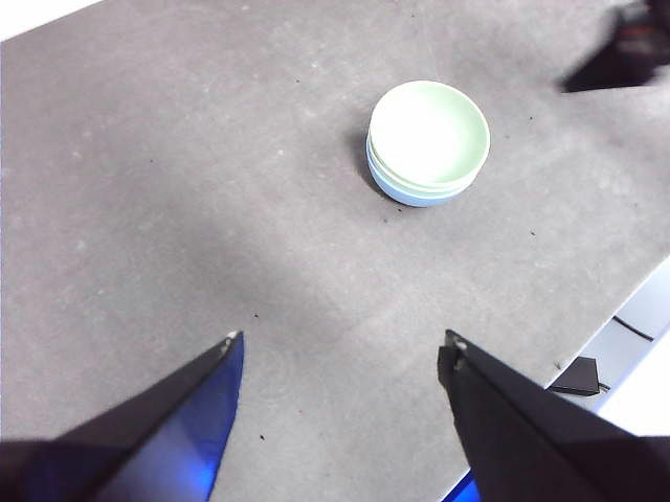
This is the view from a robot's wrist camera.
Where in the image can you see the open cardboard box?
I don't see an open cardboard box.
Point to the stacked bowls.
x=428, y=142
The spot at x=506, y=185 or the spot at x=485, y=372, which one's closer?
Going with the spot at x=485, y=372.
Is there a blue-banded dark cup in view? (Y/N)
N
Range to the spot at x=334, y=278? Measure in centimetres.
Roughly 54.7 centimetres.
